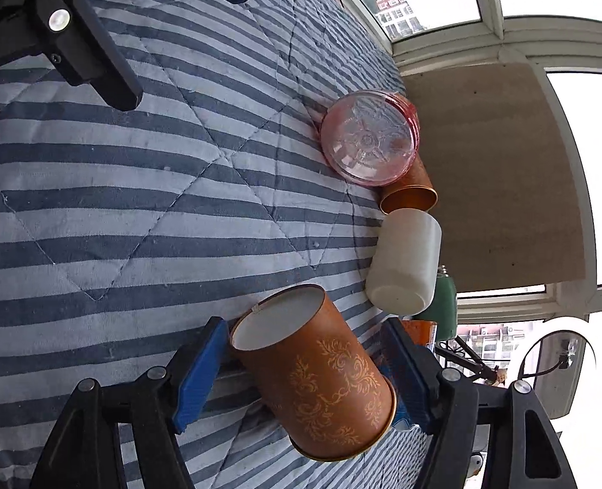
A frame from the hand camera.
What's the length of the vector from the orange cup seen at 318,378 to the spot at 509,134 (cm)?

64.3

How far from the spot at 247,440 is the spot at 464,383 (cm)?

12.8

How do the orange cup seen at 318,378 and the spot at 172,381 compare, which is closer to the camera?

spot at 172,381

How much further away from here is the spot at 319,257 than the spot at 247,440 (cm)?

7.9

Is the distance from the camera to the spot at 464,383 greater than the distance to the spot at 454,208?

No.

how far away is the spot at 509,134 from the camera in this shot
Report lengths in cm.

41.9

